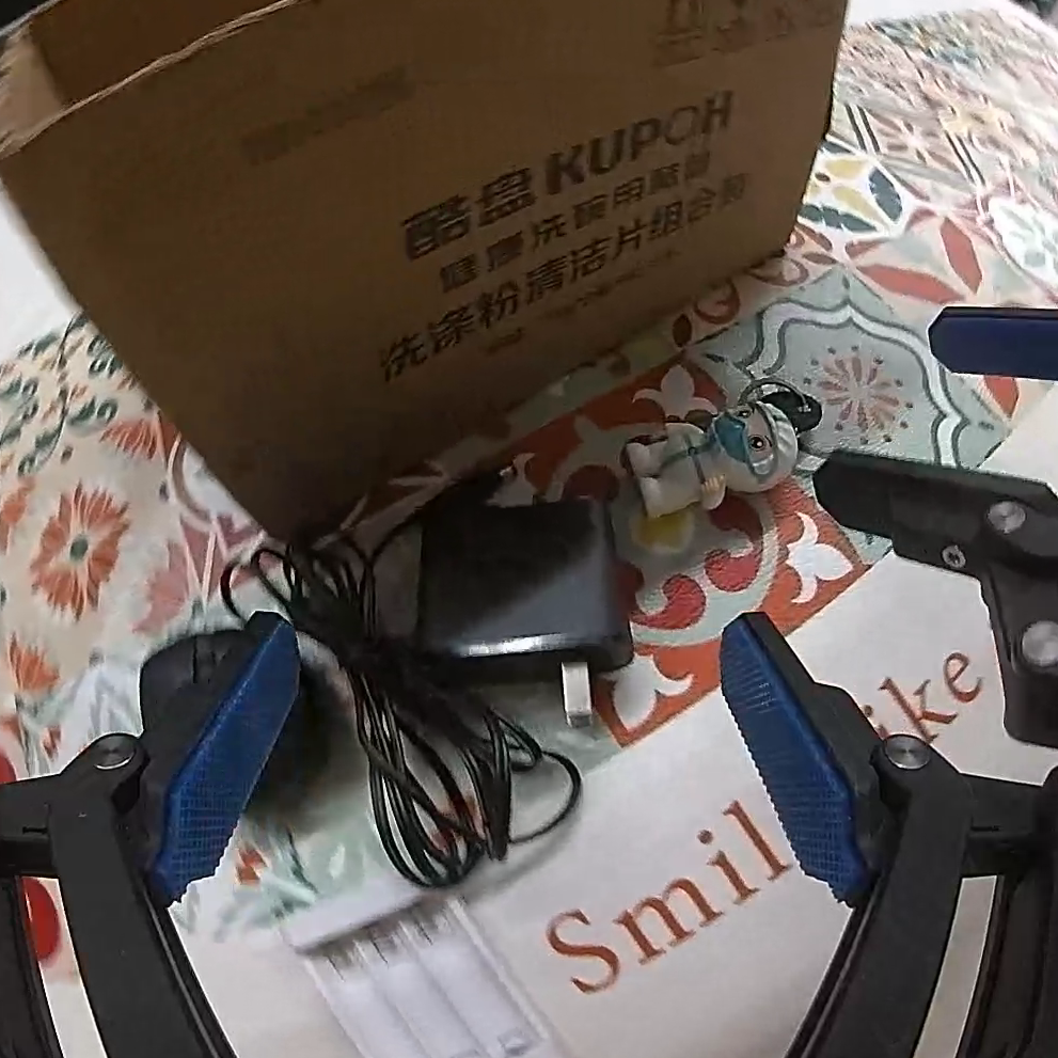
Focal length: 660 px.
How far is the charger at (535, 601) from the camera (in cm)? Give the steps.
Real size ≈ 5.5 cm
Edge pixels: (417, 578), (628, 620)
Size in pixels = √((628 - 417)² + (620 - 578)²) = 215 px
Depth = focal length × real size / size in pixels = 660 × 5.5 / 215 = 16.9 cm
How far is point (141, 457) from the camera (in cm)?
22.6
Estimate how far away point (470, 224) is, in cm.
14.4
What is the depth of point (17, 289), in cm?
30.7
